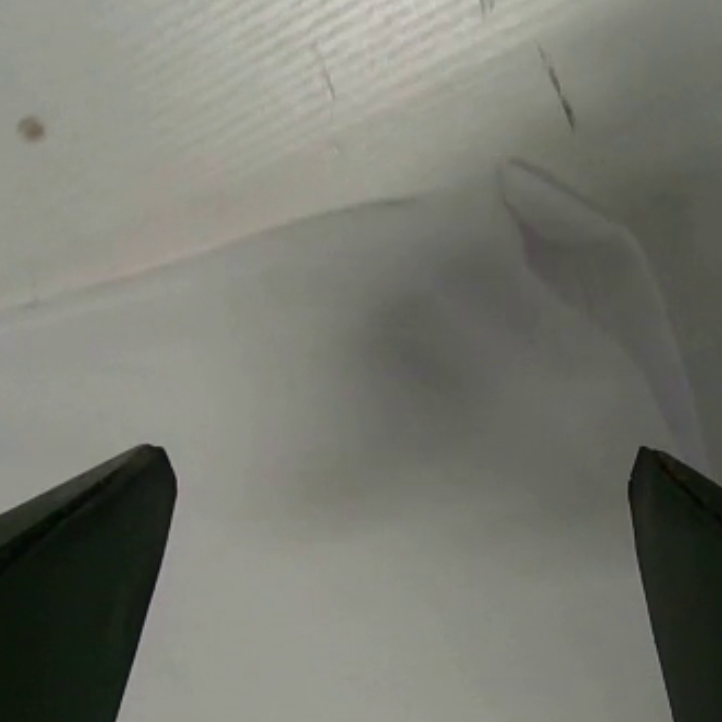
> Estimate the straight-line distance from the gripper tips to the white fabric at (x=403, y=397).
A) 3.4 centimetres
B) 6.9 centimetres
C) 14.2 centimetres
B)
